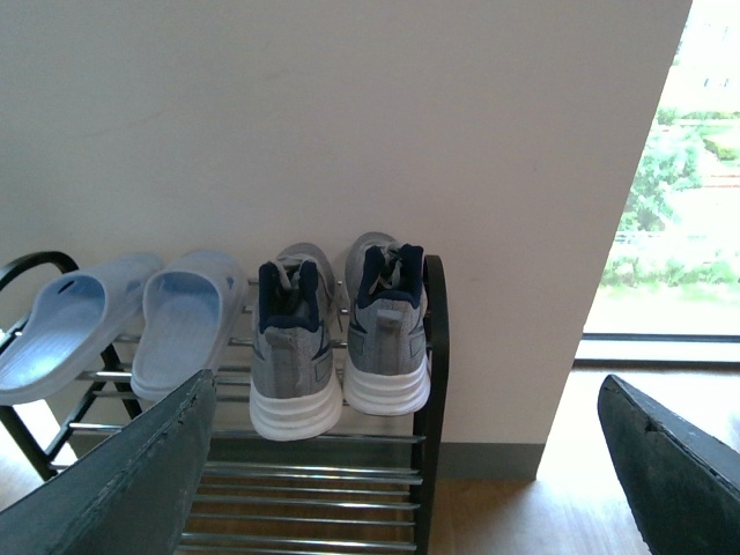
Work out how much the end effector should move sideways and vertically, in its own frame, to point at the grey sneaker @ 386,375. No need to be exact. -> Move the gripper 0.01 metres to the right and 0.20 metres down.
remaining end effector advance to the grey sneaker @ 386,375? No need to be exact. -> 0.23 metres more.
